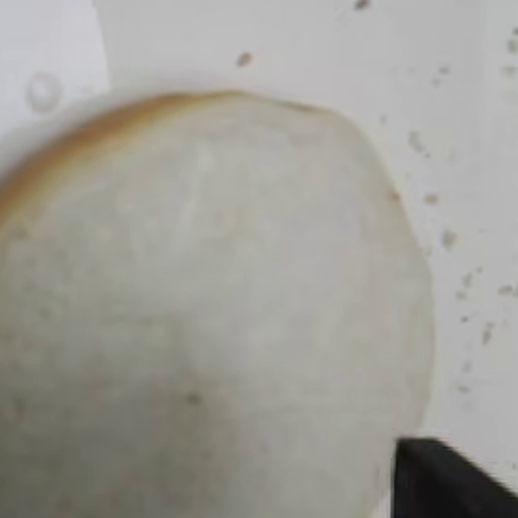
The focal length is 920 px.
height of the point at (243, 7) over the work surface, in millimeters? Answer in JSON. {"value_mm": 0}
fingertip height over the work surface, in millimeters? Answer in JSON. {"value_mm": 35}
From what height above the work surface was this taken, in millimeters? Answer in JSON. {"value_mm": 128}
